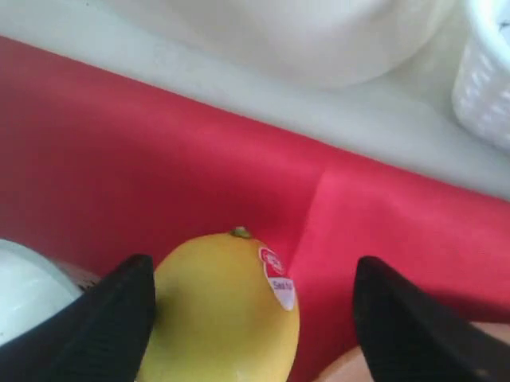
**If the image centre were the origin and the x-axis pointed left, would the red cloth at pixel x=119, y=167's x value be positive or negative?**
Positive.

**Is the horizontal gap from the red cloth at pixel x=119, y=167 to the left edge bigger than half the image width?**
No.

